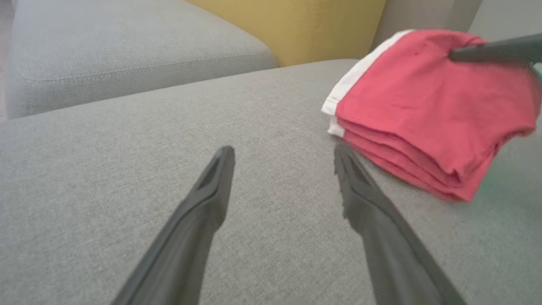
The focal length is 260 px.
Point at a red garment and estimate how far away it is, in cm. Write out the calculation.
Position in the image: (428, 110)
Endpoints: (360, 60), (502, 145)
Size in the image = √((502 - 360)² + (145 - 60)²) = 165 px
Physical size ≈ 15.3 cm
Distance from the camera = focal length × physical size / size in the image = 260 × 15.3 / 165 = 24.1 cm
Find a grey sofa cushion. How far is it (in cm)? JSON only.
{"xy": [73, 178], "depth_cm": 19.2}
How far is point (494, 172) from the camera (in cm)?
29.4
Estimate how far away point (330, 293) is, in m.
0.154
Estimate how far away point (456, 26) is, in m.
0.727
